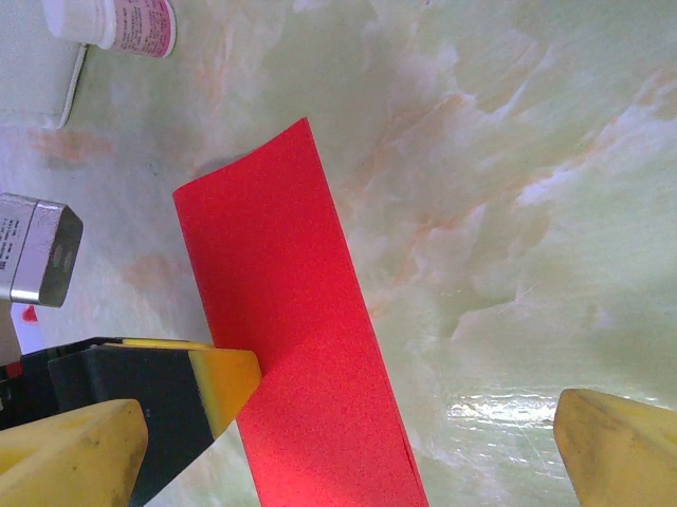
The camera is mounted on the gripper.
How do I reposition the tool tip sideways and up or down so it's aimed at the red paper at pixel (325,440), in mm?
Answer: Left: 9mm, down: 86mm
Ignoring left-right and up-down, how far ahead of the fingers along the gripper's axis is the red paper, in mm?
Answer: 67mm
